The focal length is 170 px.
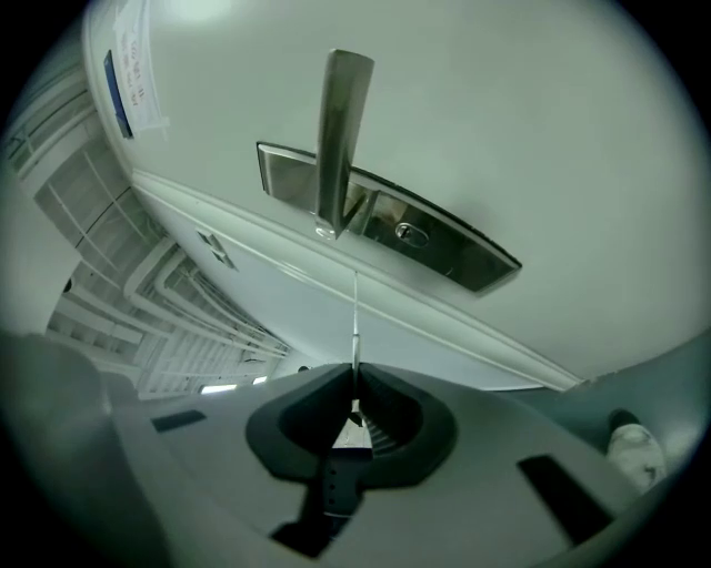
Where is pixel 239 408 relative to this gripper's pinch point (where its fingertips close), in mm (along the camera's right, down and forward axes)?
(-35, -7, -62)

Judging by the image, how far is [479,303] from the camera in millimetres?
219

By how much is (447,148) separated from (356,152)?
76 mm

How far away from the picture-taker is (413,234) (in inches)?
6.39

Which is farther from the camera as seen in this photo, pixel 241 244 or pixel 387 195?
pixel 241 244

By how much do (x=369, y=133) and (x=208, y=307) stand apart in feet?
7.008

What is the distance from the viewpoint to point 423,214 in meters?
0.141

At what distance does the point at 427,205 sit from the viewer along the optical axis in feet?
0.457

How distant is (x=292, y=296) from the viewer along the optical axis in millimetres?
545

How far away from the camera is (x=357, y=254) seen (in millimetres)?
241

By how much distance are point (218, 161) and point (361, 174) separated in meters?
0.230

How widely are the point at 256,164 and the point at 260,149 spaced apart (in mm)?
33

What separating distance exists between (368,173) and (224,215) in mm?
318

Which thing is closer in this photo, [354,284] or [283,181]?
[283,181]

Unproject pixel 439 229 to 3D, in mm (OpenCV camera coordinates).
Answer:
(78, -51, 146)

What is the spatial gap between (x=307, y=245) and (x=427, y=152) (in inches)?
8.52

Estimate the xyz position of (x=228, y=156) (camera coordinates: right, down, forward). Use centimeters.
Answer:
(-17.8, -17.5, 16.6)

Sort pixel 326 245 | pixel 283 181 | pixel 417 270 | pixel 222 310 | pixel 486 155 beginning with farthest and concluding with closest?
pixel 222 310 > pixel 326 245 > pixel 417 270 > pixel 283 181 > pixel 486 155

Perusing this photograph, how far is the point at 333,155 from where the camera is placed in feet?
0.261

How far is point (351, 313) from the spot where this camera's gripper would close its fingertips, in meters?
0.336

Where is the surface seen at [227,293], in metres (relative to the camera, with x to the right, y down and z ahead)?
(-1.278, 0.104, 1.419)

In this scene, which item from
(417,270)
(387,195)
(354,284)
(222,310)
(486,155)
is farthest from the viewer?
(222,310)

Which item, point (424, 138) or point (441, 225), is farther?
point (441, 225)

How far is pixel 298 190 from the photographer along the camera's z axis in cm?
17.1

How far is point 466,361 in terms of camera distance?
16.41 inches

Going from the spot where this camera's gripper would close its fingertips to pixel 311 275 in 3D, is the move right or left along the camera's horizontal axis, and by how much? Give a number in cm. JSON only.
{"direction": "left", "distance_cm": 7.9}

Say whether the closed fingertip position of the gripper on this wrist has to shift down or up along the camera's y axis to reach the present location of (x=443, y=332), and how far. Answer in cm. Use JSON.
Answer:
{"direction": "down", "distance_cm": 4.5}
